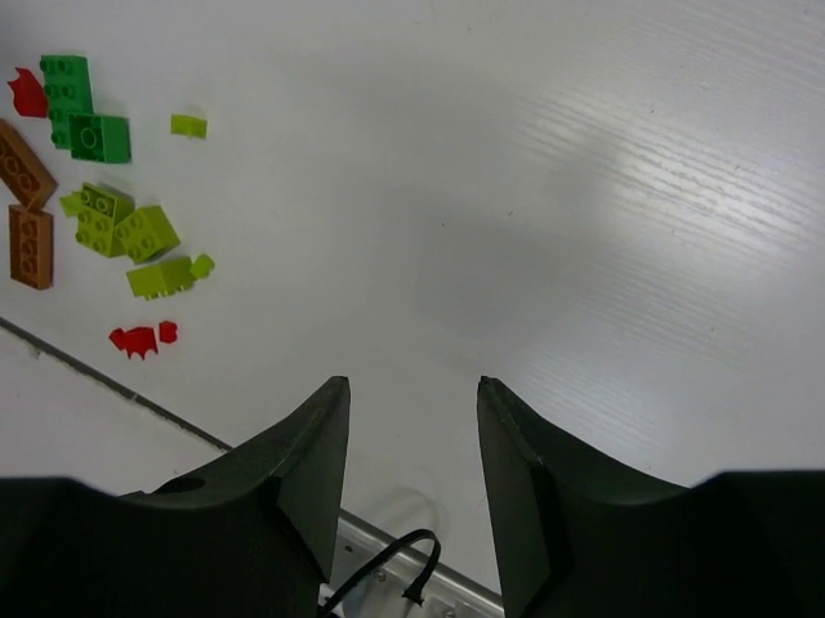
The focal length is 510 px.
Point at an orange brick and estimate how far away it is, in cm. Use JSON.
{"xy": [30, 228], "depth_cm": 40.2}
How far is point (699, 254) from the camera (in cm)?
27.5
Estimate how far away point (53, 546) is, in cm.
3.3
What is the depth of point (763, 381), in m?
0.283
